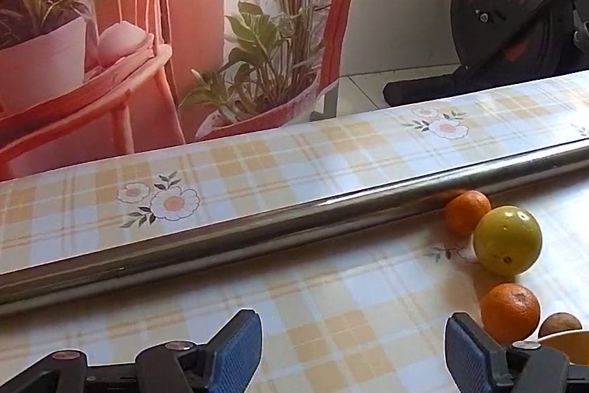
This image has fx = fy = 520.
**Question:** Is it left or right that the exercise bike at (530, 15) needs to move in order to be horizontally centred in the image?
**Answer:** left

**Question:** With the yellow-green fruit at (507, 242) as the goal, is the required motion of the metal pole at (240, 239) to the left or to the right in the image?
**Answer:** right

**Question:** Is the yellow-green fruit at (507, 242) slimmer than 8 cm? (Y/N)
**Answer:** Y

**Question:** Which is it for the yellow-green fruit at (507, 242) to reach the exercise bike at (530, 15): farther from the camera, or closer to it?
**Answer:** farther

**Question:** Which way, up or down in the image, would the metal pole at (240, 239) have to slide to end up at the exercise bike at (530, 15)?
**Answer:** up

